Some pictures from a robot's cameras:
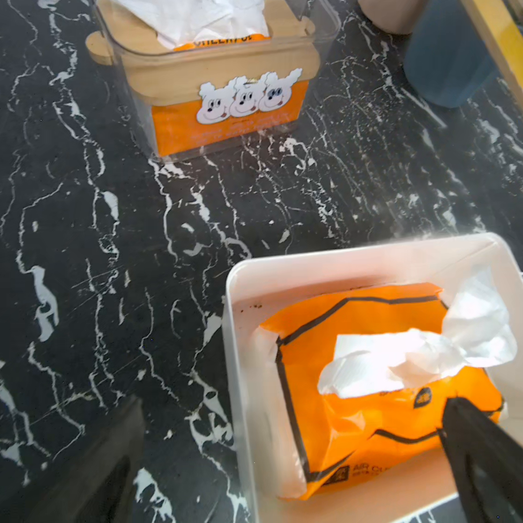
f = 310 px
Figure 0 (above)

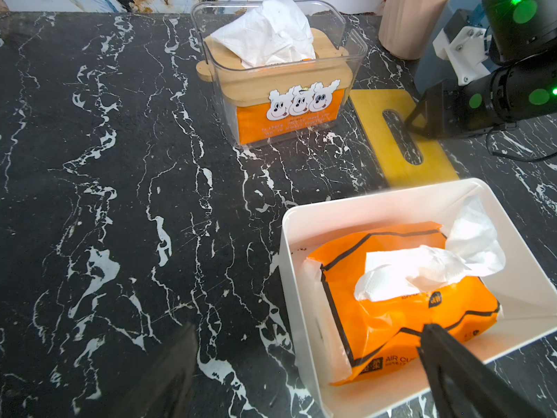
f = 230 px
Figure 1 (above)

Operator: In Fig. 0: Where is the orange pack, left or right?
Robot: Right
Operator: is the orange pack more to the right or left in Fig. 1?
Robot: Right
